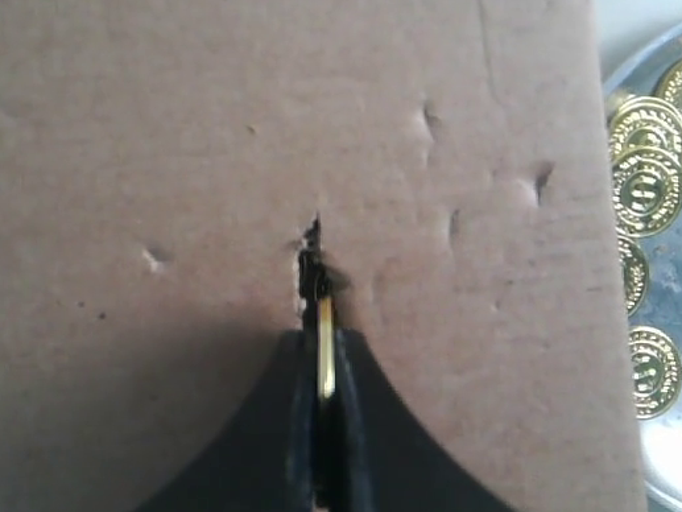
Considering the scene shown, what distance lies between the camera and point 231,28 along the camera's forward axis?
12.3 cm

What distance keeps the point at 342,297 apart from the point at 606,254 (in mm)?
57

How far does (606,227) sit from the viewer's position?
0.455 feet

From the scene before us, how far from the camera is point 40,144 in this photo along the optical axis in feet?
0.39

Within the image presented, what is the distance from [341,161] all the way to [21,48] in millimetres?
64

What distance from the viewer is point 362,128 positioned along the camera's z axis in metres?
0.13

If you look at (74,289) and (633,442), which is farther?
(633,442)

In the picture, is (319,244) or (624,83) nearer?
(319,244)

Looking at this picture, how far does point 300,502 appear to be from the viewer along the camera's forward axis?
0.07 metres

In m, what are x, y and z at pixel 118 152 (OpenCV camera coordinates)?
(-0.043, -0.020, 0.122)

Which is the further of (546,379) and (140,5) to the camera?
(546,379)

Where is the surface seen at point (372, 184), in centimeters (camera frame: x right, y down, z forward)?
(0.6, -1.5, 13.1)

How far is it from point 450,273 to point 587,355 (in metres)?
0.03

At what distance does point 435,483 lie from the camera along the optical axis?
2.88 inches

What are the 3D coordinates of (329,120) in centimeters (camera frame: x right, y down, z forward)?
(-0.2, -2.7, 12.8)

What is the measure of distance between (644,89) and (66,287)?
216 mm

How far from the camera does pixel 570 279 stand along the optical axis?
0.14 m

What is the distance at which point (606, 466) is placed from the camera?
144 mm

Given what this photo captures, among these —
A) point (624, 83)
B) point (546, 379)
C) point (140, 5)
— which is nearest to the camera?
point (140, 5)

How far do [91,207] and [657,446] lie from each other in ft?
0.76

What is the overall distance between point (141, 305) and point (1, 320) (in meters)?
0.03

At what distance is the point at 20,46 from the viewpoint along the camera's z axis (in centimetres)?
11.7

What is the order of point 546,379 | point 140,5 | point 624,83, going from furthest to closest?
point 624,83, point 546,379, point 140,5
